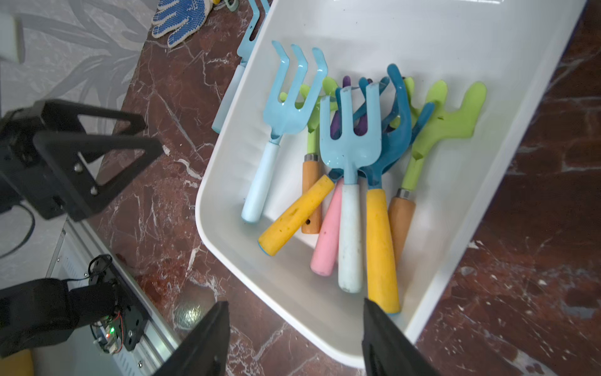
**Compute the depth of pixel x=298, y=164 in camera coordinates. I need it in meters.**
0.280 m

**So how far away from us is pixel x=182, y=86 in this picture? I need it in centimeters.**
41.4 cm

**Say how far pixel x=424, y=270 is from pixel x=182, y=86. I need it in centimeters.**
47.6 cm

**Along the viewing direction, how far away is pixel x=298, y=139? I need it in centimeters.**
28.4 cm

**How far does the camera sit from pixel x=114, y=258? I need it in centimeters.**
44.2 cm

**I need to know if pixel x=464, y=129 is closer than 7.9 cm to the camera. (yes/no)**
no

